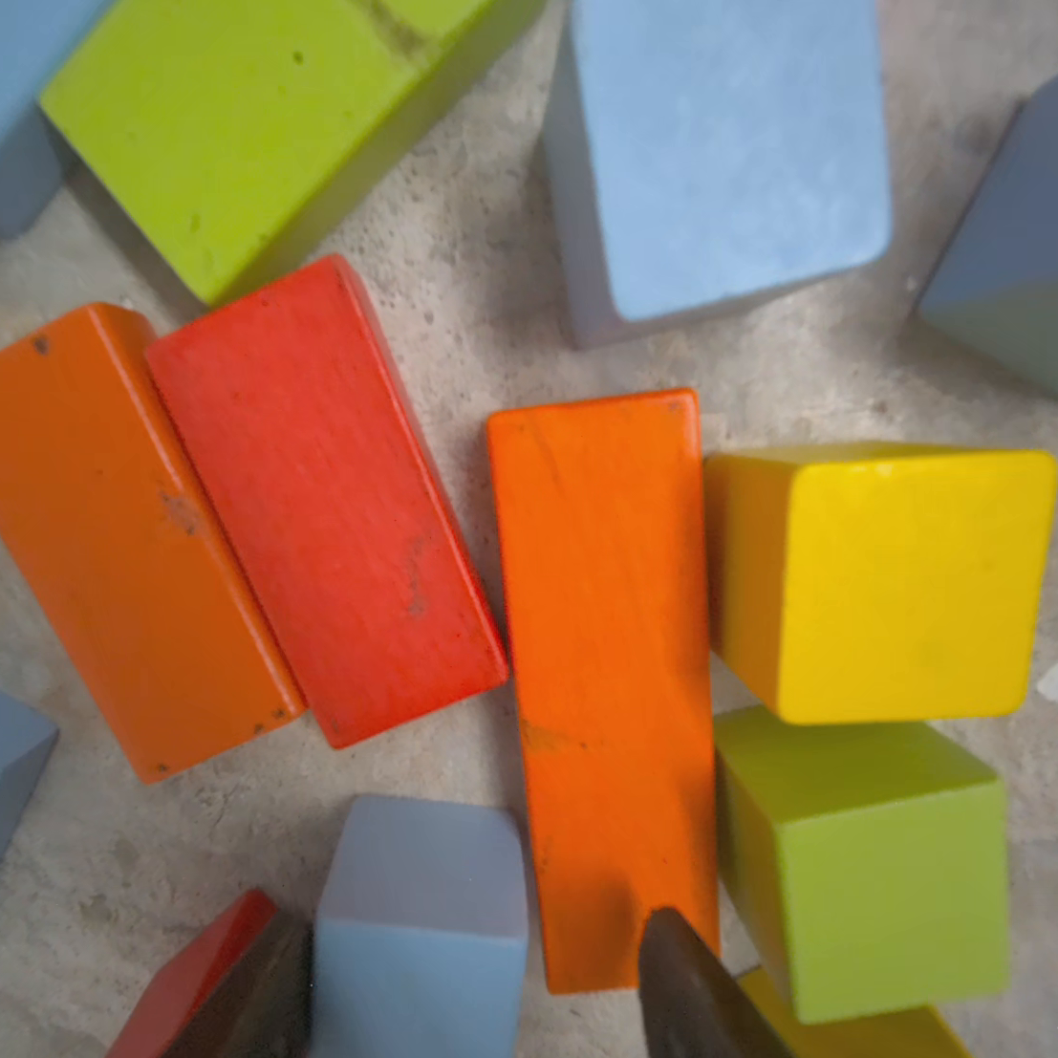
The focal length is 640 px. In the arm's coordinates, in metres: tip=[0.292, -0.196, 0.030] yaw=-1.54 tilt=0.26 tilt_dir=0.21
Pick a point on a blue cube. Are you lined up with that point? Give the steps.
Blue cube: at (420, 956)
Where the gripper would land: (483, 925)
Offset right in the image ≈ -0.009 m
Offset up in the image ≈ 0.002 m
Image right, in the arm's axes = (cos(yaw), sin(yaw)) = (cos(-1.54), sin(-1.54)) = (0.031, -1.000)
Image up, in the arm's axes = (-sin(yaw), cos(yaw)) = (1.000, 0.031)
Move = offset right × image right + offset up × image up = -0.009 × (0.031, -1.000) + 0.002 × (1.000, 0.031) = (0.002, 0.009) m
Target = tip + move = (0.292, -0.196) + (0.002, 0.009) = (0.294, -0.187) m
Length of the move = √(0.002² + 0.009²) = 0.009 m
Lined up (within 0.02 m)? 0.009 < 0.02, so yes
